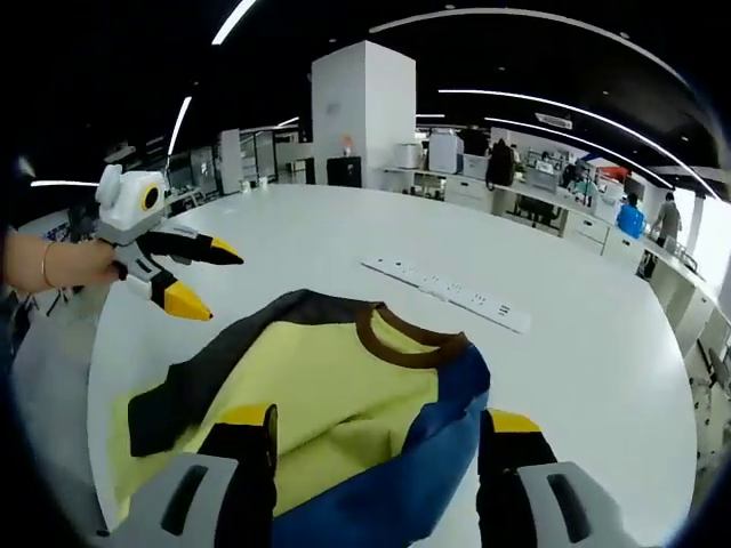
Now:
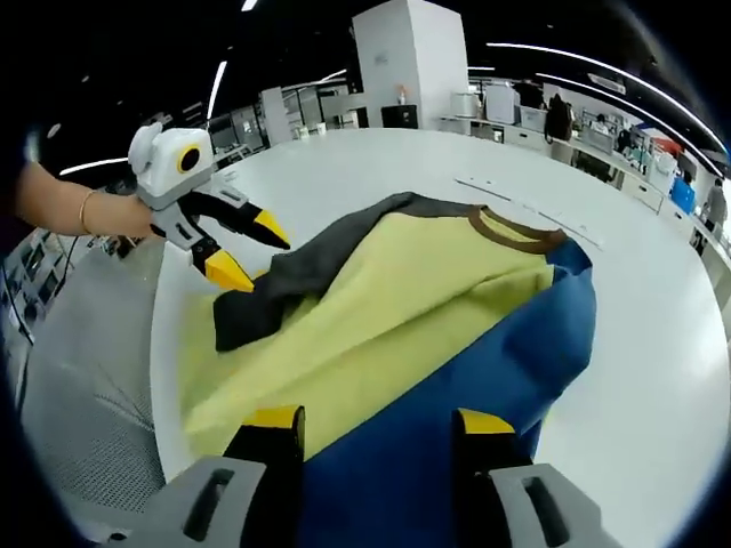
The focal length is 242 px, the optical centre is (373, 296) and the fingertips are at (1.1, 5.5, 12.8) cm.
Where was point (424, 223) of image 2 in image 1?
[306, 333]
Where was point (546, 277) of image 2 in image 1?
[398, 437]
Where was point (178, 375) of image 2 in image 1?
[111, 466]
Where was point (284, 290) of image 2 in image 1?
[174, 411]
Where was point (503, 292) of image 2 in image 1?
[355, 444]
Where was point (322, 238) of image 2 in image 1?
[211, 348]
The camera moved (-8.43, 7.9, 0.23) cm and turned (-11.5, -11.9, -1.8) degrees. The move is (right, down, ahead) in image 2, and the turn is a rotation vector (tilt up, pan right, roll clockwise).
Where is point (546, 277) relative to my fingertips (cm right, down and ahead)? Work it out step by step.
Same point in image 1: (398, 437)
Lens distortion: too large to triangulate
Depth by eye ≈ 14.6 cm
Right of the camera ≈ 12.8 cm
Down from the camera ≈ -1.4 cm
Offset = (right, down, depth) − fingertips = (12.8, -1.4, 14.6) − (1.1, 5.5, 12.8) = (11.7, -6.9, 1.8) cm
Between the fingers? no
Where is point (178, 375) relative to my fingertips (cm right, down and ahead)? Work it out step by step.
Same point in image 1: (111, 466)
Lens distortion: too large to triangulate
Depth by eye ≈ 17.6 cm
Right of the camera ≈ -19.7 cm
Down from the camera ≈ 7.9 cm
Offset = (right, down, depth) − fingertips = (-19.7, 7.9, 17.6) − (1.1, 5.5, 12.8) = (-20.8, 2.4, 4.8) cm
Between the fingers? no
